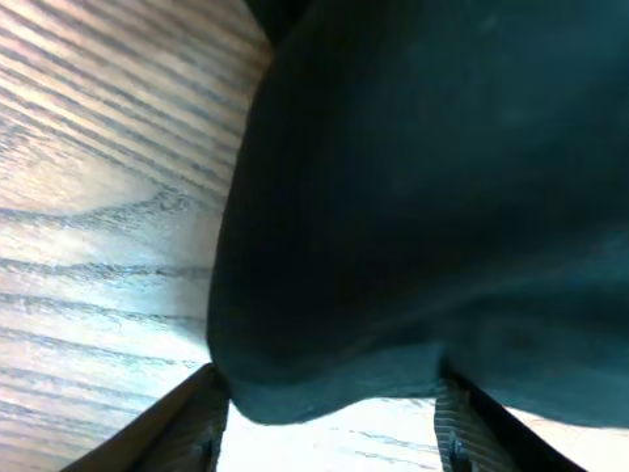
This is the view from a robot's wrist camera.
viewer distance to point 233,159 = 8 cm.
nearer item, point 429,121 vs point 72,452 = Point 429,121.
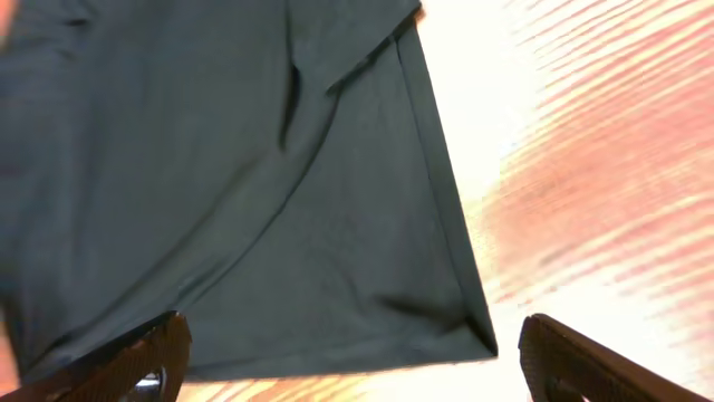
viewer distance to point 498,89 = 24 cm.
nearer item, point 491,146 vs point 301,366 = Point 491,146.
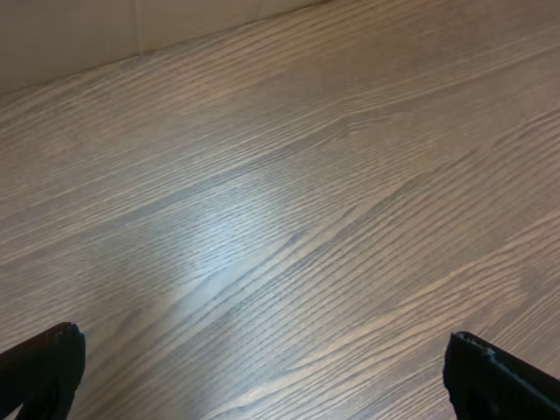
viewer distance to point 69,175 = 37 cm.
nearer item, point 554,386 vs point 557,183 = Point 554,386.
